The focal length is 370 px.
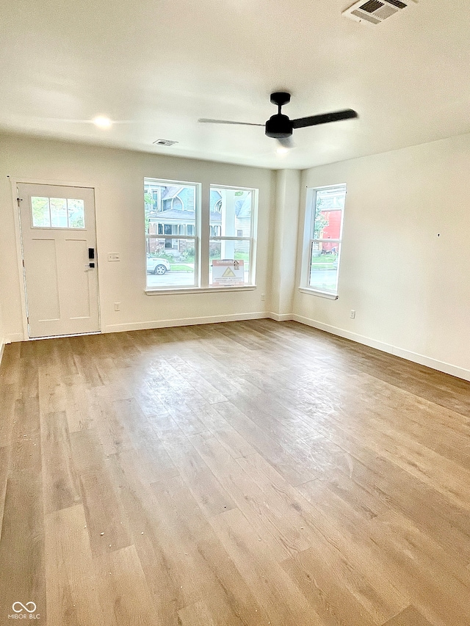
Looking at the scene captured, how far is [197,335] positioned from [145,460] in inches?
120

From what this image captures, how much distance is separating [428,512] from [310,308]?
4319mm

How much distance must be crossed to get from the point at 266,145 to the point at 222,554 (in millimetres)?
4160

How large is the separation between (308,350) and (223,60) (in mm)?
3425

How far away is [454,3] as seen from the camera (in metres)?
1.68

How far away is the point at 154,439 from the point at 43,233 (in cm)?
335

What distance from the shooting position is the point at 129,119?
3.52 metres

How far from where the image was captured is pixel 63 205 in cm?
474

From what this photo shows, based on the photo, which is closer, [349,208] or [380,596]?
[380,596]

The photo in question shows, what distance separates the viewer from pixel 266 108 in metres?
3.12

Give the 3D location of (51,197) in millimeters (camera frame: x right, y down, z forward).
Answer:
(-2346, -1480, 4656)

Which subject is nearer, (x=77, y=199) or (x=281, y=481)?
(x=281, y=481)

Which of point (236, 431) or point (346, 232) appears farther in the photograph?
point (346, 232)

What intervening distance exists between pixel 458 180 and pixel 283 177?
9.14ft

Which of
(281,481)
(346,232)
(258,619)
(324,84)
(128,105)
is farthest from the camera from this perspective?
(346,232)

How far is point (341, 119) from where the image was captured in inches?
103

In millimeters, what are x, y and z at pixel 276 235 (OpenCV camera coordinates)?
(713, -1339, 6277)

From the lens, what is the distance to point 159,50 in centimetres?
220

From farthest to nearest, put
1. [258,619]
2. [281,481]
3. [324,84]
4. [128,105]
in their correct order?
[128,105]
[324,84]
[281,481]
[258,619]

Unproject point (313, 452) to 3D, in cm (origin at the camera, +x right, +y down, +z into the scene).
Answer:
(54, 96, 251)

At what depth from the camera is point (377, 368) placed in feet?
13.7

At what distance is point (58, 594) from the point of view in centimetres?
147

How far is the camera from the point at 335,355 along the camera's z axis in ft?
15.2
